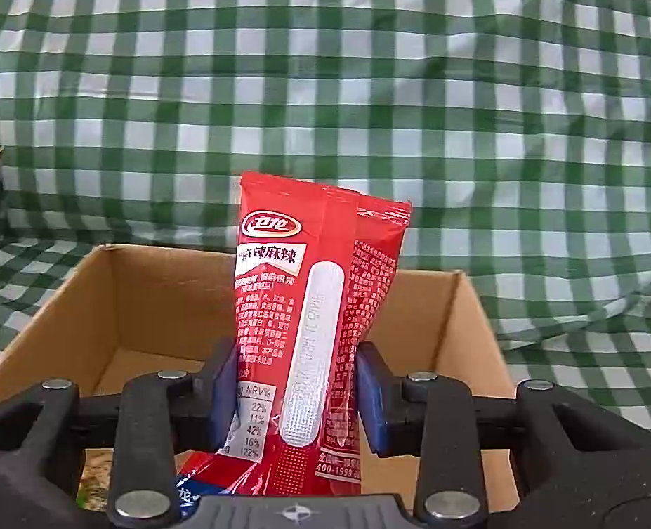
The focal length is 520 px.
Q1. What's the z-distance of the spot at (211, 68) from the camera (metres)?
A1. Depth: 0.568 metres.

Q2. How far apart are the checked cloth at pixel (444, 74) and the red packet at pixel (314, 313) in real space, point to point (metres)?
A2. It comes to 0.498 metres.

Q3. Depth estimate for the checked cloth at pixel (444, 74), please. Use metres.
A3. That's 0.561 metres.

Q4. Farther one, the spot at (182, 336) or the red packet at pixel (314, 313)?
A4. The spot at (182, 336) is the farther one.

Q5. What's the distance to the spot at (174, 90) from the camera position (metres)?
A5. Looks like 0.565 metres.

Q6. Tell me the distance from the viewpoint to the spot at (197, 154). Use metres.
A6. Around 0.570 metres.

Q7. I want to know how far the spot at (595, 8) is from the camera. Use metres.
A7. 0.549 metres from the camera.

